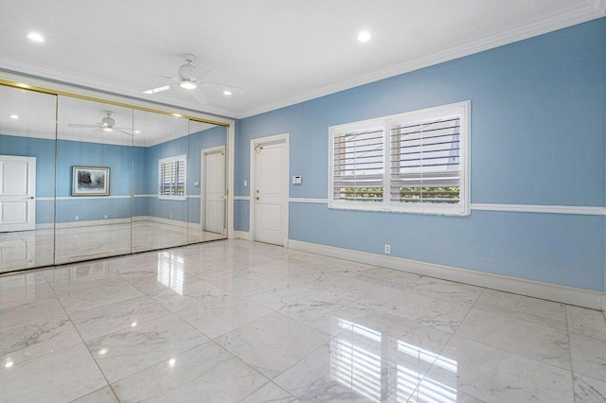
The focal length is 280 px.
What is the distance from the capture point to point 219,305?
274 cm

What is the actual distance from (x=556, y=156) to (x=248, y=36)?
3.56 metres

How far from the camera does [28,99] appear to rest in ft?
12.9

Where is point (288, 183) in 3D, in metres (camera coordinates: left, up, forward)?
(0.29, 0.36, 5.46)

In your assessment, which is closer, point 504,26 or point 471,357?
point 471,357

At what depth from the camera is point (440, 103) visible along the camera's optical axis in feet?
11.7

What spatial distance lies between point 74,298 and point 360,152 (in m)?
4.00

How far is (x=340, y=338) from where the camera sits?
214cm

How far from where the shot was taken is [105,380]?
163cm

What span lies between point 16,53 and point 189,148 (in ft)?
9.07

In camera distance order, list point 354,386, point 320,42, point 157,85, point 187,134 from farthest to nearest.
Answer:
1. point 187,134
2. point 157,85
3. point 320,42
4. point 354,386

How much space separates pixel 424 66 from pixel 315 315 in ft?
11.2

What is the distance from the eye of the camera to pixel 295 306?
2711 mm

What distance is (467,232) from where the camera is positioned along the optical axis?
11.1 feet

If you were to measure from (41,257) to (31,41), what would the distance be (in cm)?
297

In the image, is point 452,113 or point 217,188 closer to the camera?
point 452,113

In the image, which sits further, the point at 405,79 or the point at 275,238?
the point at 275,238

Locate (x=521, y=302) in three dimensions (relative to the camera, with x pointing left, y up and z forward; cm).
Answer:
(-224, -103, 285)

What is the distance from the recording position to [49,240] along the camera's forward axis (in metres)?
4.23

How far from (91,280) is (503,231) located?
16.3 feet

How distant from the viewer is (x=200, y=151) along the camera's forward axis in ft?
20.0

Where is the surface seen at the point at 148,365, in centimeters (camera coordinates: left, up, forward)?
(99, -105, 178)

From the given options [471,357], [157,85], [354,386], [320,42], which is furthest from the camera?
[157,85]
